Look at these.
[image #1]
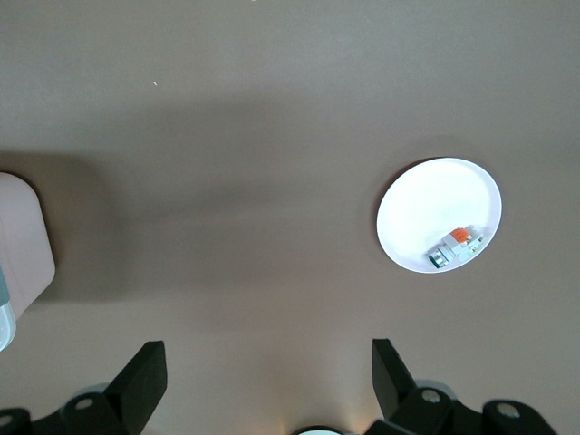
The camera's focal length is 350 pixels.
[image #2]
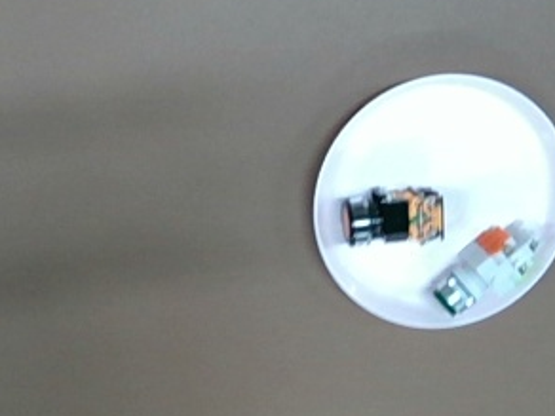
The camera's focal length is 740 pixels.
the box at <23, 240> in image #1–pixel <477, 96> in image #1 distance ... 64.8 cm
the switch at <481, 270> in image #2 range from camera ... 52.4 cm
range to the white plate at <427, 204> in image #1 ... 53.0 cm
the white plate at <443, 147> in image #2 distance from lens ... 53.2 cm
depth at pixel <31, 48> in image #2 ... 49.4 cm
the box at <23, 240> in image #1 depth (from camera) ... 47.0 cm
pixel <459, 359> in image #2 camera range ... 58.0 cm
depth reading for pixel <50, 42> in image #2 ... 49.4 cm
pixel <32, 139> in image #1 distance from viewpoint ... 49.3 cm
